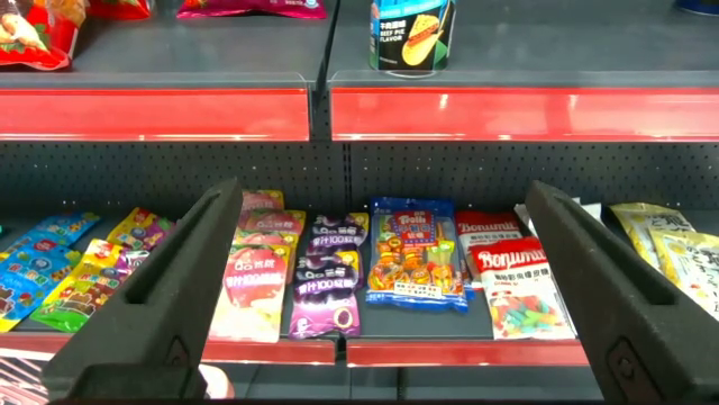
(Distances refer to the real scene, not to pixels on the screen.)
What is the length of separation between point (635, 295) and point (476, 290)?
0.558m

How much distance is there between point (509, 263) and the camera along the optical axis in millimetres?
610

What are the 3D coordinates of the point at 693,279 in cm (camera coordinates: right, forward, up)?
(56.2, 61.3, -11.6)

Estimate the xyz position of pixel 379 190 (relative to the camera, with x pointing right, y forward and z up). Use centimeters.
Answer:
(3.9, 73.1, 3.9)

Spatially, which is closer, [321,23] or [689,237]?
[321,23]

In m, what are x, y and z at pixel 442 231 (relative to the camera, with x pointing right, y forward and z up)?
(0.151, 0.670, -0.039)

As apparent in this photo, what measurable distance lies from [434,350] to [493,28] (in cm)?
44.7

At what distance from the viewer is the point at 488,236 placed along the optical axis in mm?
673

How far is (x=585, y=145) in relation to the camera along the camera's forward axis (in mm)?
666

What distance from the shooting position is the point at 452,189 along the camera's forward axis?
73.4cm

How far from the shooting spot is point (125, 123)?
0.292m

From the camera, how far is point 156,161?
68.0 cm

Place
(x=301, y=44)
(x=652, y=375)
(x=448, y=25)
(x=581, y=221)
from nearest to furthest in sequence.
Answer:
(x=652, y=375) < (x=581, y=221) < (x=448, y=25) < (x=301, y=44)

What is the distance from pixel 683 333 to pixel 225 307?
591 millimetres

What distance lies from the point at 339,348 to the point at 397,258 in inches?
6.83

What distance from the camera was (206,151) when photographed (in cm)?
66.4

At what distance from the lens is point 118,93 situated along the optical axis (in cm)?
28.5

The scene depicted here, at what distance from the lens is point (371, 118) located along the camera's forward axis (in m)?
0.279

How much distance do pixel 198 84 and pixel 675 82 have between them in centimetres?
35.9

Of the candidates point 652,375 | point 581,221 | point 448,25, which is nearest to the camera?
point 652,375

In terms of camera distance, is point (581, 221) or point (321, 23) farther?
point (321, 23)

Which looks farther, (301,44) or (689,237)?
(689,237)

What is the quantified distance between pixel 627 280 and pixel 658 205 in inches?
34.84
